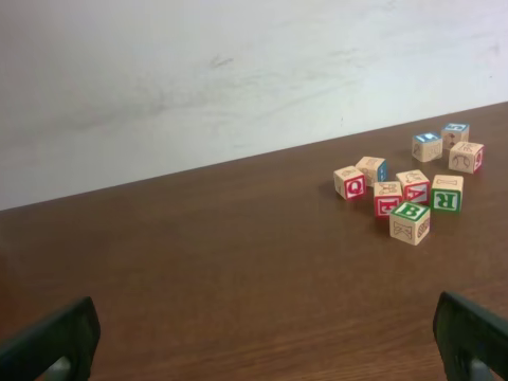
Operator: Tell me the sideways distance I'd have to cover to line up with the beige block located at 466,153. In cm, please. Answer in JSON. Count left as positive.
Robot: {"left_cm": -25}
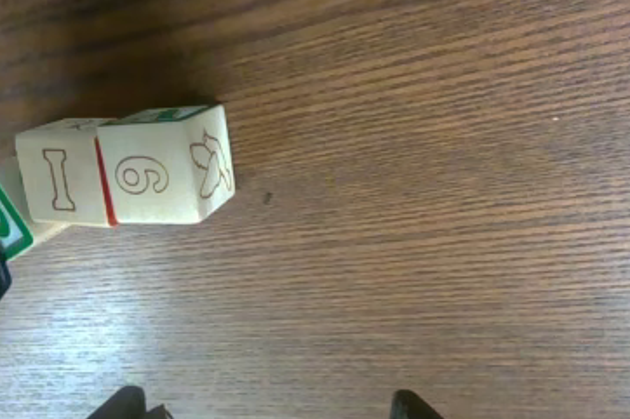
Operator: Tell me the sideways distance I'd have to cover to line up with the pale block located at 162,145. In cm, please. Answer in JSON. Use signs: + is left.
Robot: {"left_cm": 3}
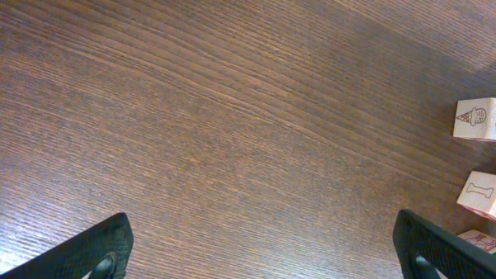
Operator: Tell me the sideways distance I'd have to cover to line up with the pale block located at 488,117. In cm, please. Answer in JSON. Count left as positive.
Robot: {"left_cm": -16}
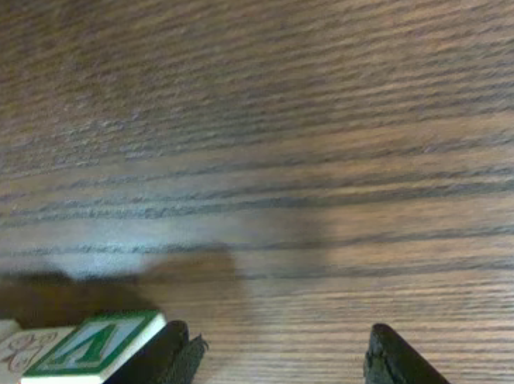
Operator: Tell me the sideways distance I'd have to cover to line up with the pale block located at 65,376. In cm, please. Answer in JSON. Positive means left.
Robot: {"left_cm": 5}
